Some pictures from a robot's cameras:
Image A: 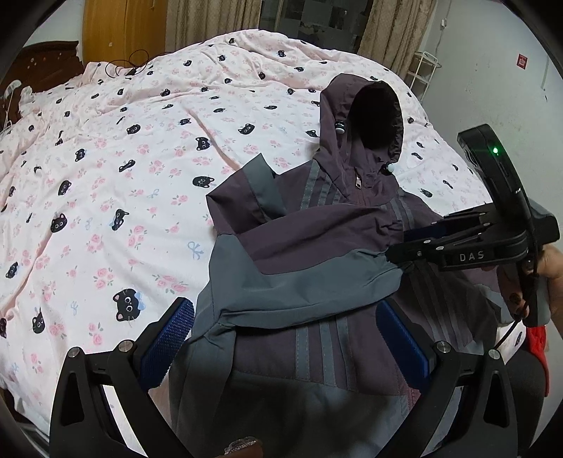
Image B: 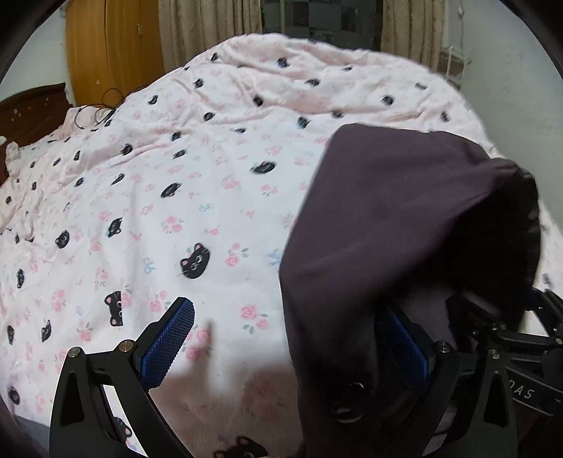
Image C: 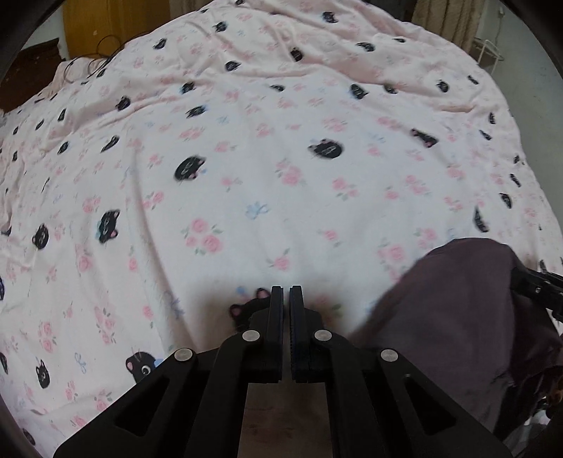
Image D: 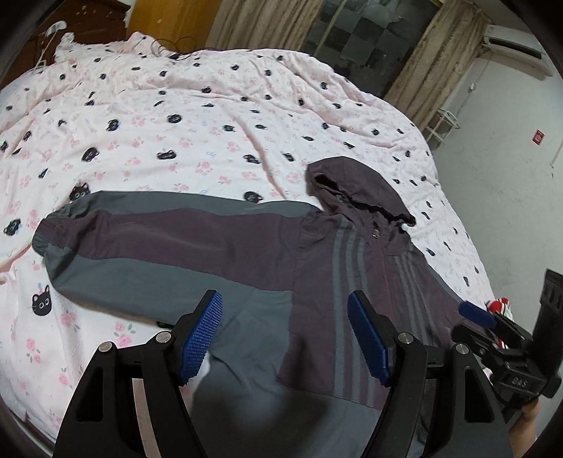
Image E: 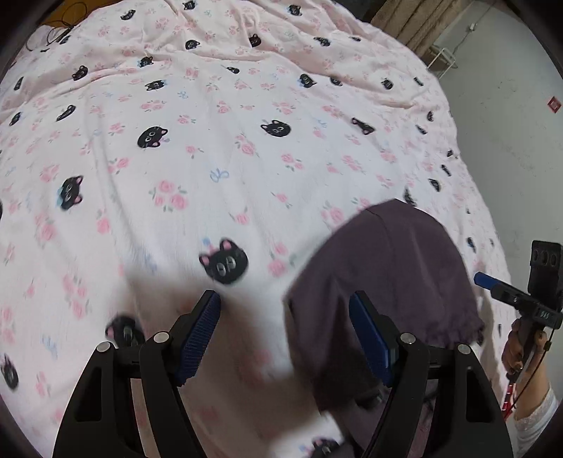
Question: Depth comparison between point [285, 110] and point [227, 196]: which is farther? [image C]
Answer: Point [285, 110], it's more distant.

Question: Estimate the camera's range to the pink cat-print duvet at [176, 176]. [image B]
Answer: It's 26.9cm away.

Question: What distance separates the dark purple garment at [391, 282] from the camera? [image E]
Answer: 12.8cm, roughly.

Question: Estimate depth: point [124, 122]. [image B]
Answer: 35.4cm from the camera.

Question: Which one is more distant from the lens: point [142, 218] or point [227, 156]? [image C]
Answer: Point [227, 156], it's more distant.

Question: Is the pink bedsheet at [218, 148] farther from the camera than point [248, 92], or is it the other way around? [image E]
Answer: Point [248, 92].

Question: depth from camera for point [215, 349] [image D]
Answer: The depth is 12.7cm.

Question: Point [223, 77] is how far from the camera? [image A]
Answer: Around 55.0cm.

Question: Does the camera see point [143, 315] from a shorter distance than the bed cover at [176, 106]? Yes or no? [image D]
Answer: Yes.

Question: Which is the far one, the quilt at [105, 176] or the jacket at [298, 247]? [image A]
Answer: The farther one is the quilt.

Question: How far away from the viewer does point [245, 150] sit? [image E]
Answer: Roughly 17.4cm from the viewpoint.

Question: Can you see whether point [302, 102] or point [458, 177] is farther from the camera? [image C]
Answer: Point [302, 102], it's more distant.

